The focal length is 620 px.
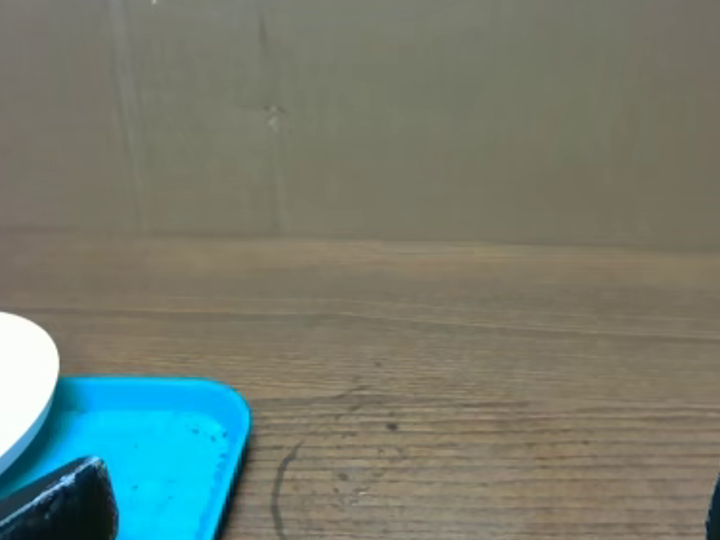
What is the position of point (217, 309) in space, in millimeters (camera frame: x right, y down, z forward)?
(-115, 32, 521)

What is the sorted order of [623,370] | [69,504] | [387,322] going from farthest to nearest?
[387,322] → [623,370] → [69,504]

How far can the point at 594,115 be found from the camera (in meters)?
0.56

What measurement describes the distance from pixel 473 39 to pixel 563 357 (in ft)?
0.95

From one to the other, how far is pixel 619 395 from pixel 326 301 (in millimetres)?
244

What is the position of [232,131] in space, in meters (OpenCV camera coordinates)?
(-0.122, -0.135, 0.614)

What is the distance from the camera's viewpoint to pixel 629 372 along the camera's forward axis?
0.42 meters

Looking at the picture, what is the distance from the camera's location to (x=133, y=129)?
0.63 m

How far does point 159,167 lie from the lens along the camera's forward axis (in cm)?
64.1

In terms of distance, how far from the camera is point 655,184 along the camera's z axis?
1.891ft

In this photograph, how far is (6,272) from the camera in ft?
1.95

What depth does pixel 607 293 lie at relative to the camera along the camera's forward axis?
20.55 inches

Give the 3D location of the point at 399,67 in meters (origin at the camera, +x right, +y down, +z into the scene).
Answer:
(0.037, -0.184, 0.563)

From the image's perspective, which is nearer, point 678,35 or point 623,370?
point 623,370

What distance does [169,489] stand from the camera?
0.34m

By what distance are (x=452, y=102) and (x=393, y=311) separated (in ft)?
0.68

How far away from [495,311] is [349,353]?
129mm

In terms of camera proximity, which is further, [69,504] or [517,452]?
[517,452]

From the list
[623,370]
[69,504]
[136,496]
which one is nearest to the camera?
[69,504]

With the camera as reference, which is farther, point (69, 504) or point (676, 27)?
point (676, 27)

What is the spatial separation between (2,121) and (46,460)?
420 mm

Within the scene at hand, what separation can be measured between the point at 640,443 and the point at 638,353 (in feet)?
0.33

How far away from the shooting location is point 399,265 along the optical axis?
586 mm
